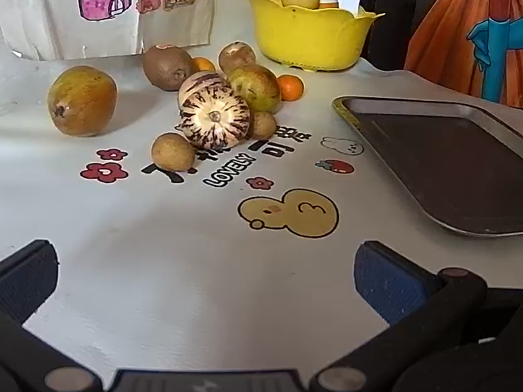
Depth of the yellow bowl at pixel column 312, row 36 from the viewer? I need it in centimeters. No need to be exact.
about 63cm
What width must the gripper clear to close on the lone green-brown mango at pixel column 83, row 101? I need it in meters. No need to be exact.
about 0.05m
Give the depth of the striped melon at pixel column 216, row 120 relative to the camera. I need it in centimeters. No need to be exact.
about 34cm
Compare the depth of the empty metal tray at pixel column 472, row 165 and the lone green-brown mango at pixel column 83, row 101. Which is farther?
the empty metal tray
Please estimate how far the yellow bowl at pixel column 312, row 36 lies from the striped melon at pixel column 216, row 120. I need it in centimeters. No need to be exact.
about 35cm
